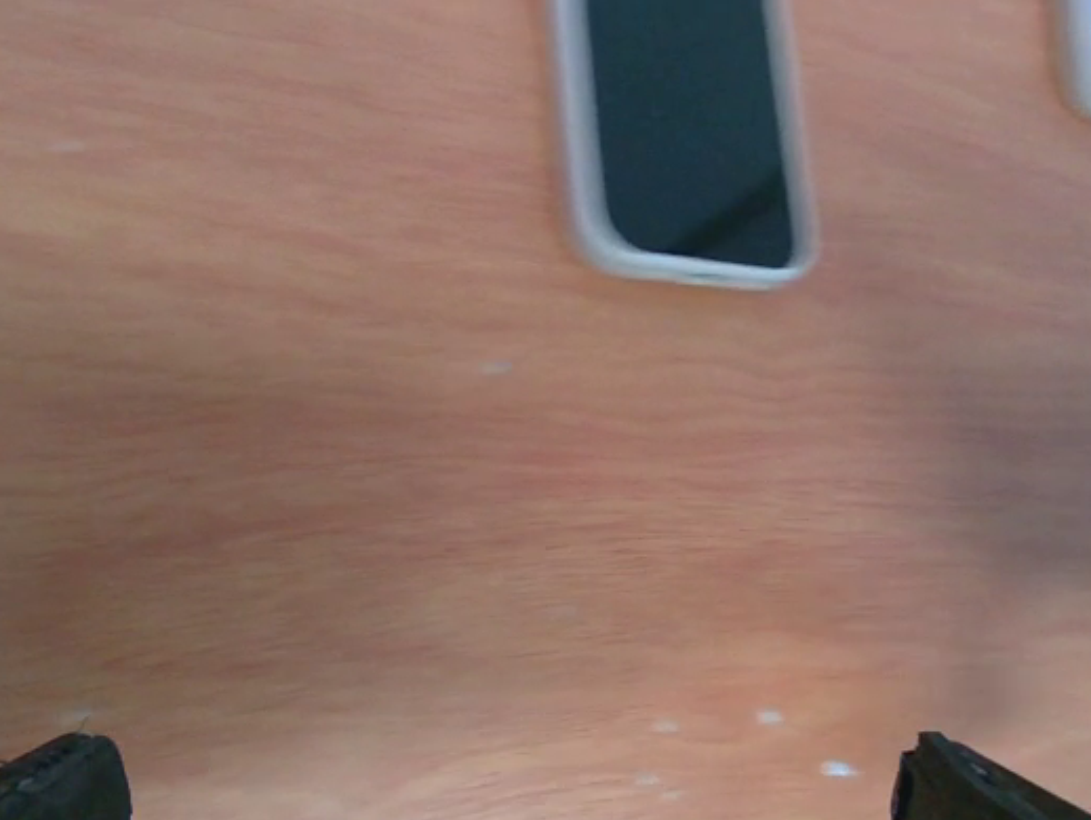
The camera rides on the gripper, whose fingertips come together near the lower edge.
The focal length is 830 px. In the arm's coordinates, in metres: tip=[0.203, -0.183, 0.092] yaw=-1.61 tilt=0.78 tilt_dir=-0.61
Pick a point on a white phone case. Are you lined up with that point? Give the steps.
White phone case: pixel (603, 247)
Going straight down, the gripper lands at: (315, 723)
Error right in the image ~ 0.062 m
Error up in the image ~ 0.114 m
Image right, in the arm's axes = (cos(yaw), sin(yaw)) = (cos(-1.61), sin(-1.61)) = (-0.039, -0.999)
Image up, in the arm's axes = (-sin(yaw), cos(yaw)) = (0.999, -0.039)
Move = error right * image right + error up * image up = 0.062 * (-0.039, -0.999) + 0.114 * (0.999, -0.039) = (0.111, -0.066) m
New position = tip + move = (0.203, -0.183) + (0.111, -0.066) = (0.314, -0.249) m
Length of the move = sqrt(0.111**2 + (-0.066)**2) = 0.129 m
Lined up (within 0.02 m)? 0.129 >= 0.02, so no
